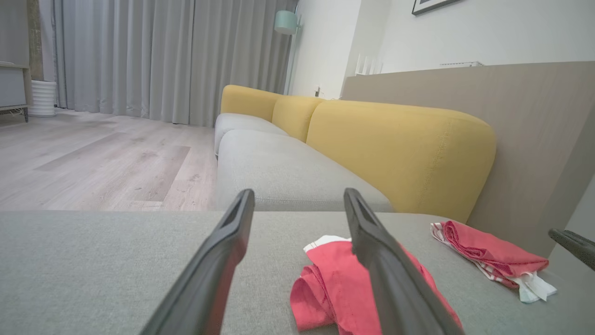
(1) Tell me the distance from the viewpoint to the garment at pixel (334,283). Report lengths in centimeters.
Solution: ~22.3 centimeters
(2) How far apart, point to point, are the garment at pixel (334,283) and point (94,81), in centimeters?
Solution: ~389.8 centimeters
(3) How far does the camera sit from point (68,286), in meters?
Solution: ~0.211 meters
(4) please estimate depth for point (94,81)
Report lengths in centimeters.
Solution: ~277.9 centimeters
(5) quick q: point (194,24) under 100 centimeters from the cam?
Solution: no
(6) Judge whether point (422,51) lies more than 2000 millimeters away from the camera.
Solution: no
